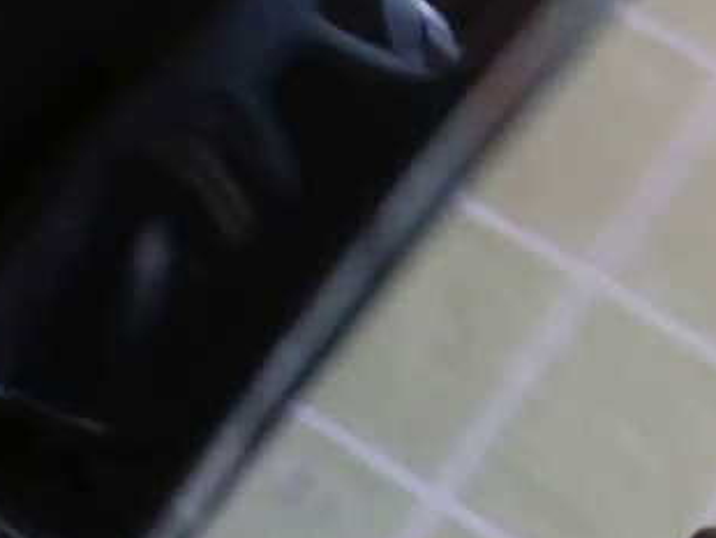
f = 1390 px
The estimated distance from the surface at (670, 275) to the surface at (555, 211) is 0.02 metres.
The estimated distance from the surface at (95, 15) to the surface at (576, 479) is 0.11 metres.
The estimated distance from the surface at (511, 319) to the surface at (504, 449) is 0.02 metres.
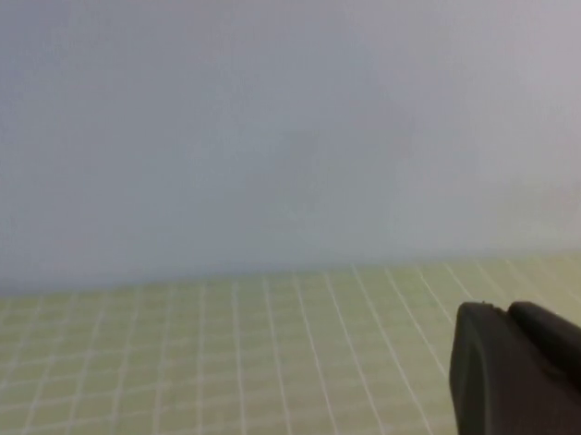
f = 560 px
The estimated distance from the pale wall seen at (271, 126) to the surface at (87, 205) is 0.28 metres.
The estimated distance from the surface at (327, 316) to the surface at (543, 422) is 0.71 metres.
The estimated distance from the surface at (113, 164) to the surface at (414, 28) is 0.43 metres.
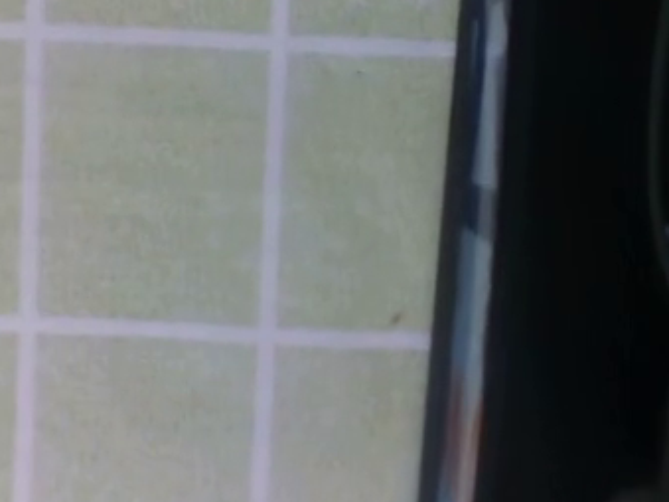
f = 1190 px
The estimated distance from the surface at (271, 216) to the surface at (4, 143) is 0.05 metres.
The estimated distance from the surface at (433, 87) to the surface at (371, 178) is 0.02 metres.
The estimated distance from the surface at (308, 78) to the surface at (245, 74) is 0.01 metres.
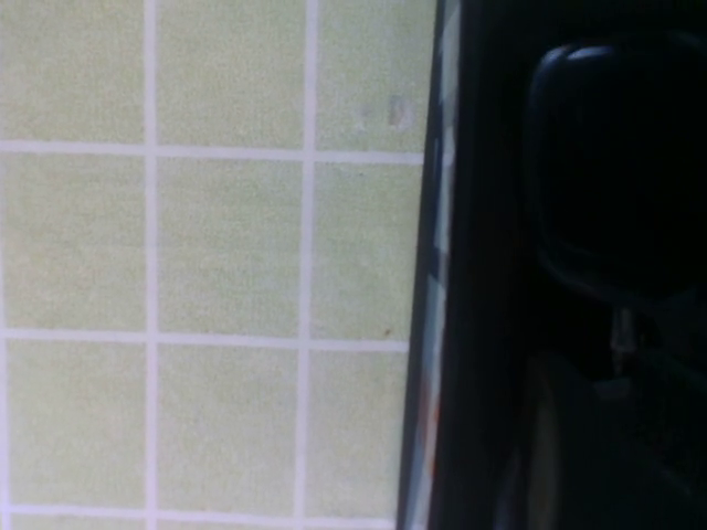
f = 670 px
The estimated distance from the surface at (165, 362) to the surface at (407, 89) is 0.09 metres.
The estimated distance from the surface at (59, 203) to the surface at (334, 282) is 0.07 metres.
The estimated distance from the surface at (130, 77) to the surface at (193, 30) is 0.02 metres.
